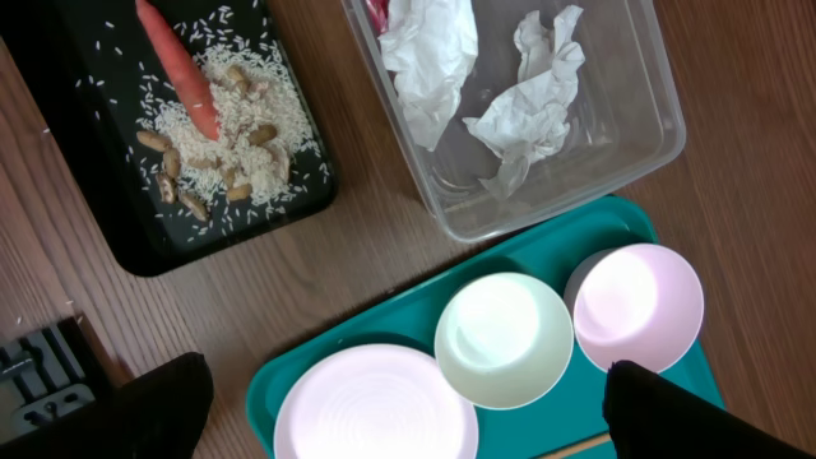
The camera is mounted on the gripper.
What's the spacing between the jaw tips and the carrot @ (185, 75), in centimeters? 32
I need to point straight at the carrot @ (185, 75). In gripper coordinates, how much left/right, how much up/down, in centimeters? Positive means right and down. [-17, -4]
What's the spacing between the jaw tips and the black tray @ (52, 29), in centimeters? 42
